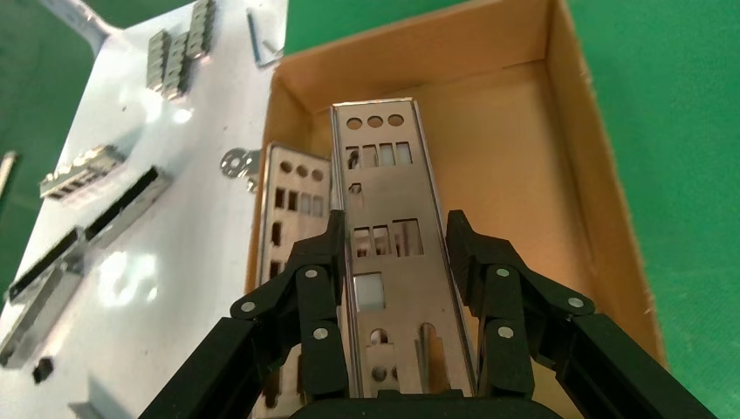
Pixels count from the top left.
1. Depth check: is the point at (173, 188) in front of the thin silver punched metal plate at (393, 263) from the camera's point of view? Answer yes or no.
no
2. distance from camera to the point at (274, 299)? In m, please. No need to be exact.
I'd say 0.11 m.
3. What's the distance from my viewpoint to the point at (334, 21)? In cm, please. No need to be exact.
34 cm.
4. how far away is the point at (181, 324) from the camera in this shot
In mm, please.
Approximately 406 mm.
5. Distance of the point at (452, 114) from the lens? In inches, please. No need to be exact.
I'd estimate 10 in.
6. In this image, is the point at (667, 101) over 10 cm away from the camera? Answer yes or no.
yes
